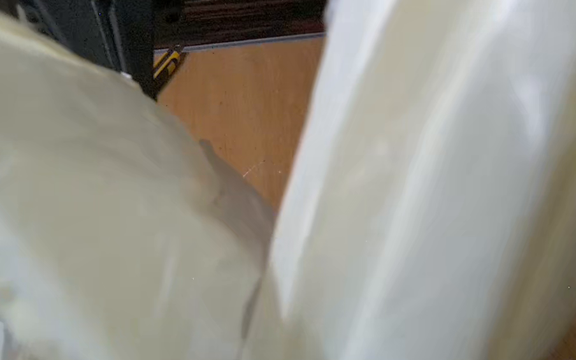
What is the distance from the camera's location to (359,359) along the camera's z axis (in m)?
0.067

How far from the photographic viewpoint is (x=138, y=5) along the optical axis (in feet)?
0.417

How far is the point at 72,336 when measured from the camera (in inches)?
2.47

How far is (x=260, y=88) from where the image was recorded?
0.582m

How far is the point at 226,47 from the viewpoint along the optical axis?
64.2cm
